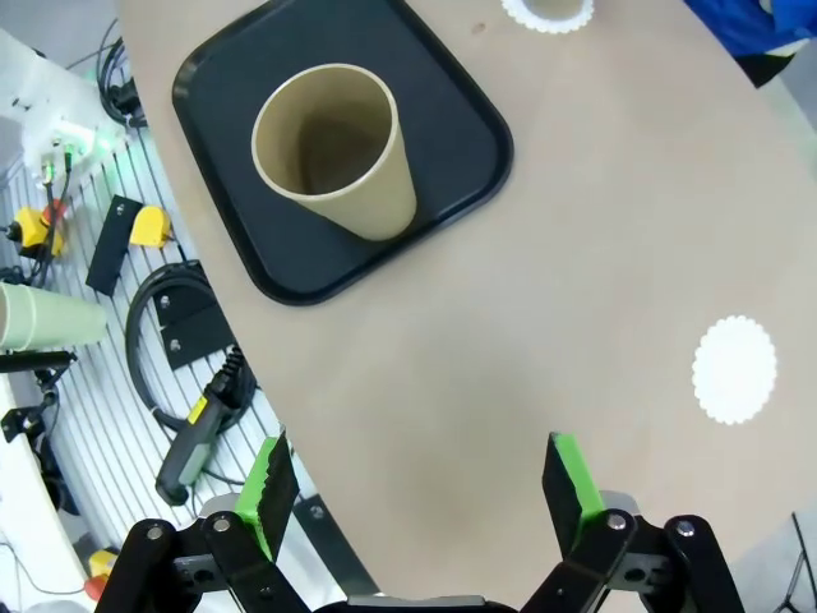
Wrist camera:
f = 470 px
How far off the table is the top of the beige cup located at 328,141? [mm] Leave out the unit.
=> 161
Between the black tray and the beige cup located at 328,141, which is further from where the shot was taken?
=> black tray
